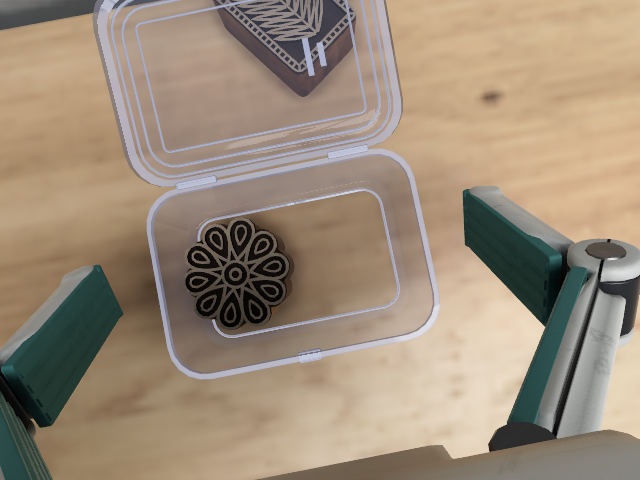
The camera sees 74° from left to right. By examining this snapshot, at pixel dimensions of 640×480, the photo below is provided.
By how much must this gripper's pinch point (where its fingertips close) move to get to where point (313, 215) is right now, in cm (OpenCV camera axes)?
(1.0, -1.8, 5.4)

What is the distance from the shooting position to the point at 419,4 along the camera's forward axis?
9.07 inches

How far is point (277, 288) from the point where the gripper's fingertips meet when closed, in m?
0.03

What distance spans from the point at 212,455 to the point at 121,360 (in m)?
0.07

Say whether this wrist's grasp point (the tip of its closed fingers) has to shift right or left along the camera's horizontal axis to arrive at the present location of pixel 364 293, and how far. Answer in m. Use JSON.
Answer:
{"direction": "right", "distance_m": 0.037}

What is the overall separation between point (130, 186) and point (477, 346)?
7.98 inches

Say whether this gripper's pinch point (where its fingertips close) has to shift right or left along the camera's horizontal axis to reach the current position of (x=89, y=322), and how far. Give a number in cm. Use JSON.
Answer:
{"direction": "left", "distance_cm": 7.0}

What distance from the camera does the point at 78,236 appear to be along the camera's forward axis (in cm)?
22.8

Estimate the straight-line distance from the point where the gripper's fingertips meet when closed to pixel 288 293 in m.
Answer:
0.04

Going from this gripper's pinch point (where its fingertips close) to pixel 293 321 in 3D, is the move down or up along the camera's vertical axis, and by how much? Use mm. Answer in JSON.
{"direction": "down", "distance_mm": 38}

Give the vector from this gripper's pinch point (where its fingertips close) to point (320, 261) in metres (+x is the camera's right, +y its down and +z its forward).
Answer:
(0.014, 0.006, 0.053)

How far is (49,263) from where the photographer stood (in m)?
0.23

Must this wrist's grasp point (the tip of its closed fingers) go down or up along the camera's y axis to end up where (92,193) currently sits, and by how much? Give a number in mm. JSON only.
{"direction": "up", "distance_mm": 30}

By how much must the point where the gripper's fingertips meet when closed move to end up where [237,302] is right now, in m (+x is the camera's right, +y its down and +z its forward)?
(-0.024, 0.023, 0.021)

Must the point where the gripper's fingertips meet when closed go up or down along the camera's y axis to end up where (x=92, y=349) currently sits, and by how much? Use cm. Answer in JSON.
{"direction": "down", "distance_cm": 3.4}

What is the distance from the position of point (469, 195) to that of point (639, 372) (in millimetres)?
149

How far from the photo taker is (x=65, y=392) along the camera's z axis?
0.13 meters

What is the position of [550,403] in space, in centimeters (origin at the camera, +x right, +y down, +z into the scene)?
(4.0, 2.8, 7.4)

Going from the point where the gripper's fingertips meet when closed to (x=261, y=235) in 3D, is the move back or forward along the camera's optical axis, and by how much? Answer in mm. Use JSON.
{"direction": "forward", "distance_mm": 22}

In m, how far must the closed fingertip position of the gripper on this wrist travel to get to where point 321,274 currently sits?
0.06
